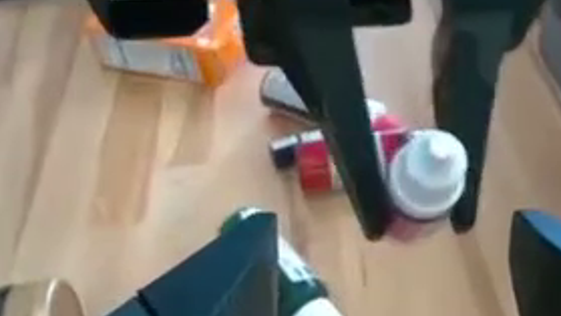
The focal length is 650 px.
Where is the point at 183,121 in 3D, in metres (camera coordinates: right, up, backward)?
(-0.075, 0.029, -0.530)

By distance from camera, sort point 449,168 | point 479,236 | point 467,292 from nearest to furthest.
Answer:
point 449,168
point 467,292
point 479,236

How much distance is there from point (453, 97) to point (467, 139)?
0.039ft

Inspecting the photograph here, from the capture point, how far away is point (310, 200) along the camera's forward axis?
0.45 m

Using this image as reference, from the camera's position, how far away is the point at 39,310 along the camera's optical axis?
36.0cm

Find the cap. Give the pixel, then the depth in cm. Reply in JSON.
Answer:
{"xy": [429, 176], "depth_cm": 14.3}

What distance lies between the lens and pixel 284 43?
18.9cm

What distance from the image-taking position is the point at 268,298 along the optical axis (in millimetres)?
94

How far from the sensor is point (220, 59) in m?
0.54

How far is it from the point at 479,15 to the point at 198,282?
12.3cm

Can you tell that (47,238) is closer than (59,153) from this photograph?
Yes

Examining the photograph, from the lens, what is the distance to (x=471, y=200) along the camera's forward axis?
161mm

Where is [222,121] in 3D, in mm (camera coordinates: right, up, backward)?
(-44, 29, -523)

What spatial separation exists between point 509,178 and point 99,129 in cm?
32.1

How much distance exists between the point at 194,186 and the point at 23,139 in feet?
0.53

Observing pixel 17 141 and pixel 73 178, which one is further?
pixel 17 141

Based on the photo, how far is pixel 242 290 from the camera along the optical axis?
0.261 ft

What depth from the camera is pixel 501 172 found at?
1.443ft
